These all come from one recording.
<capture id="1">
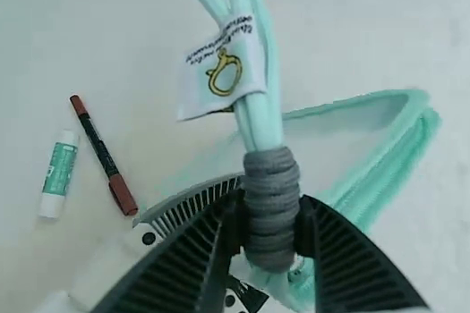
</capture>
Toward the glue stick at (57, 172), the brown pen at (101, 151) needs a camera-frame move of 34 millimetres to the left, 18 millimetres down and 8 millimetres back.
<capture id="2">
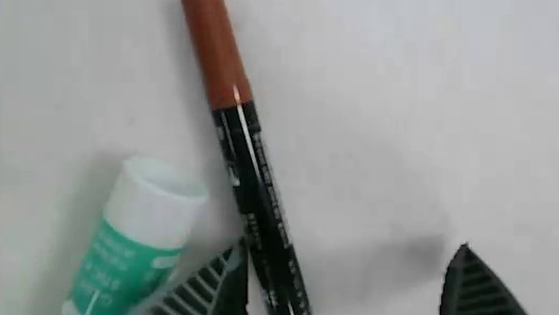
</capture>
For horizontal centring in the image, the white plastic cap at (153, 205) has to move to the right.
